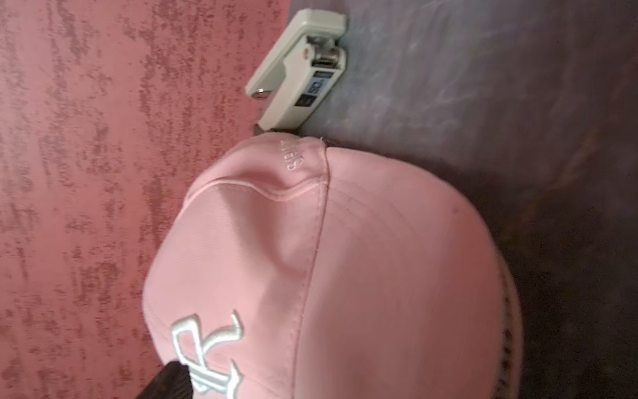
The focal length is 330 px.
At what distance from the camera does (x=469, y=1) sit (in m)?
0.121

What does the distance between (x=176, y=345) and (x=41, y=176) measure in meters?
0.339

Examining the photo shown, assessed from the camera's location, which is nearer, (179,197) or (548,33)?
(548,33)

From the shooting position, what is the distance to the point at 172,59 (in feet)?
1.102

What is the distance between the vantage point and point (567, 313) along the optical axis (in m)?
0.089

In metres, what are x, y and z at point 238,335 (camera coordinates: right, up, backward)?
(-0.030, -0.045, -0.116)

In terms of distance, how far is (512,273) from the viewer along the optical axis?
4.04 inches

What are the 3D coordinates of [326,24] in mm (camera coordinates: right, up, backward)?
(3, 98, -194)

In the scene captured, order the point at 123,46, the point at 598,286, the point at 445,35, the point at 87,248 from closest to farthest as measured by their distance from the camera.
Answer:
1. the point at 598,286
2. the point at 445,35
3. the point at 123,46
4. the point at 87,248

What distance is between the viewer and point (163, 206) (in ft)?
1.341

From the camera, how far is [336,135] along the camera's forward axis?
8.35 inches

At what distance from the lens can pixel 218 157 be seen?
1.326 feet

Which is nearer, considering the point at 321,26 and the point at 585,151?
the point at 585,151

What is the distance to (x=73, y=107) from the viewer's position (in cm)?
32.3

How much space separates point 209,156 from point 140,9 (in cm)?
16.0

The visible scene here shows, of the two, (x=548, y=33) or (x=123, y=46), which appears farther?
(x=123, y=46)

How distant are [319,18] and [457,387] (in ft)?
0.599

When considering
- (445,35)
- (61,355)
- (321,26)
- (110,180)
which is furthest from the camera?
(61,355)

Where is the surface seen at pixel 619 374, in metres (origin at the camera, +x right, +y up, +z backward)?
(0.066, -0.036, -0.079)

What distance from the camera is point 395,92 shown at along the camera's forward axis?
15.8cm

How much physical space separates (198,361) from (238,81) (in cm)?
31.2

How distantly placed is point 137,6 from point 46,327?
42.3 centimetres

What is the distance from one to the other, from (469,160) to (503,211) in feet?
0.068
